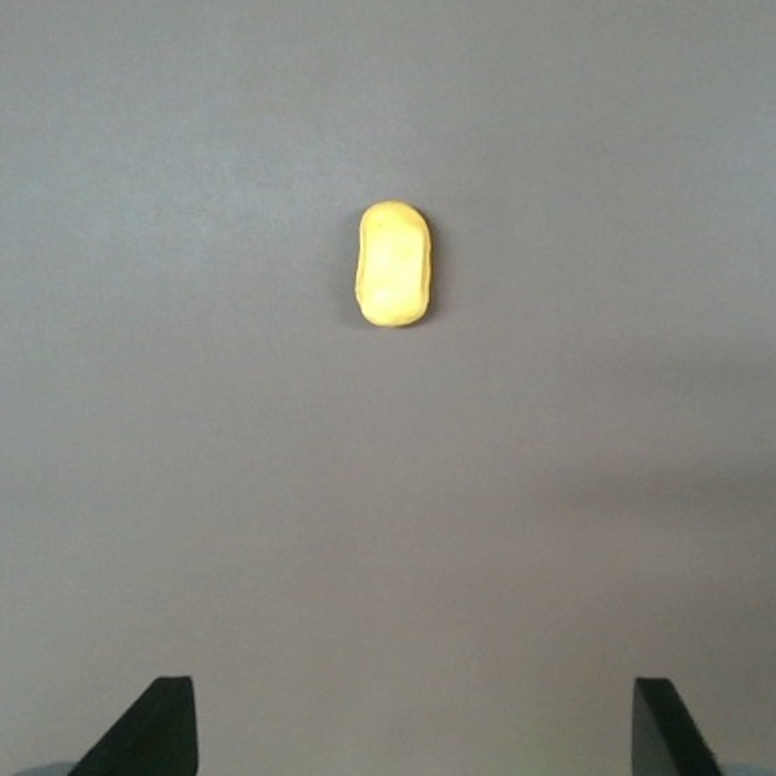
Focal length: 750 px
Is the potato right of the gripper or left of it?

It's left for the potato.

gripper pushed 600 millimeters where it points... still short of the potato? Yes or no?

no

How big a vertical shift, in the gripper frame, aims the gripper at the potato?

Approximately 162 millimeters up.

